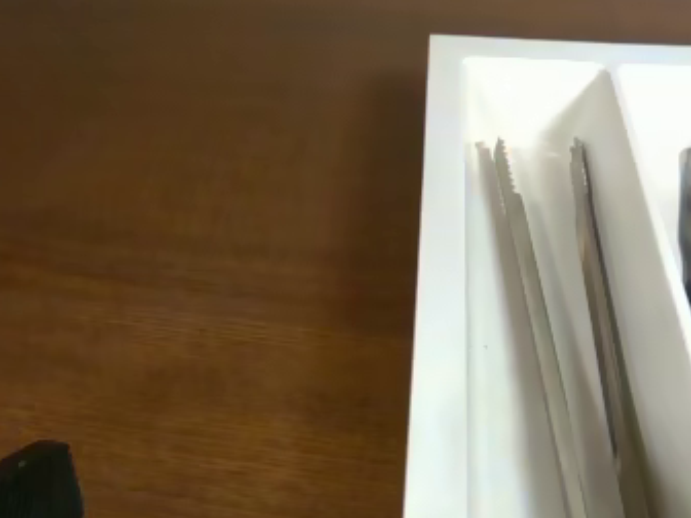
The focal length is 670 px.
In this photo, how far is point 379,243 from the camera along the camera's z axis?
12.55 inches

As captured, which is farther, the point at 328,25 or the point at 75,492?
the point at 328,25

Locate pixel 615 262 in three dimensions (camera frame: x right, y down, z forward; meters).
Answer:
(0.118, 0.001, 0.283)

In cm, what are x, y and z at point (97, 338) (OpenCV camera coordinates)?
(-10.3, 3.3, 29.0)

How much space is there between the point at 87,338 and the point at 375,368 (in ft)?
0.40

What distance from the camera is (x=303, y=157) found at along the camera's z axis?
0.36 metres

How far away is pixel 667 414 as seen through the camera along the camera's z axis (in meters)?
0.22

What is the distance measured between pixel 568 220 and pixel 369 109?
0.448 ft

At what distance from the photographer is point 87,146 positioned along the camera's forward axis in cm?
37.8

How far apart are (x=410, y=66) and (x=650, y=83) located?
0.15m

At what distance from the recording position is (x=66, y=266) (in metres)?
0.32

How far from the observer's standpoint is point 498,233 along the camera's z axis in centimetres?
31.9

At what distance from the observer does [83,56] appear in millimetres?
442

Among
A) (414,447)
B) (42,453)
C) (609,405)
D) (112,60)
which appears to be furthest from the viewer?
(112,60)

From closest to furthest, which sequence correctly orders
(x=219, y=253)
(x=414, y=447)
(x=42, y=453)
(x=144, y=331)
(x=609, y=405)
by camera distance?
1. (x=42, y=453)
2. (x=414, y=447)
3. (x=609, y=405)
4. (x=144, y=331)
5. (x=219, y=253)

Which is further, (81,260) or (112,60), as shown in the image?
(112,60)

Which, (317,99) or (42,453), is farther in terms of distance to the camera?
(317,99)

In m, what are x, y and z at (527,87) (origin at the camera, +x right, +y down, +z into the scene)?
(0.094, -0.089, 0.336)

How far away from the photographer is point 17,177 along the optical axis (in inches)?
14.29

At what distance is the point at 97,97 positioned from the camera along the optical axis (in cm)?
41.0

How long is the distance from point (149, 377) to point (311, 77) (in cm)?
22.0

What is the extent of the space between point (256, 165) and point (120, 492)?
179 mm

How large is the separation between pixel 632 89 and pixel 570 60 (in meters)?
0.04
